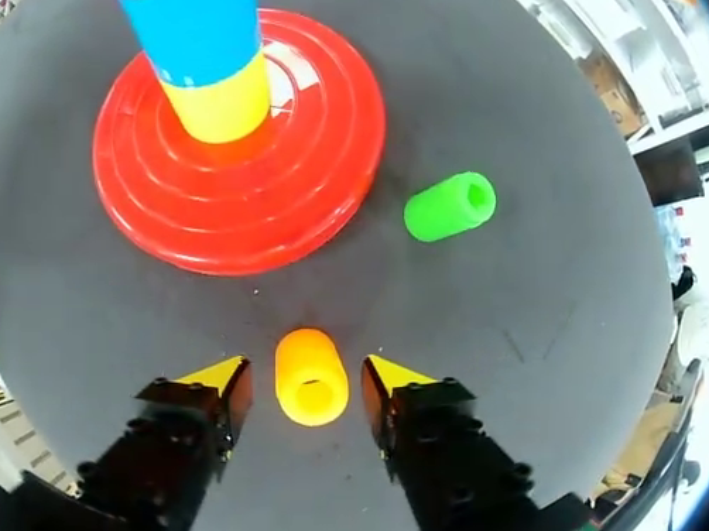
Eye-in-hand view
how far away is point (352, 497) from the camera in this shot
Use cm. 15.6 cm.
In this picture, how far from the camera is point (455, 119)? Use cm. 17.3 cm.
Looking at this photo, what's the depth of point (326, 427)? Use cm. 15.4 cm.
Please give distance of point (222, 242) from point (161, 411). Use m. 0.082 m.
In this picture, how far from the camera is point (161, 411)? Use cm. 5.9 cm.
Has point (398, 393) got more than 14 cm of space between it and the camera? No.
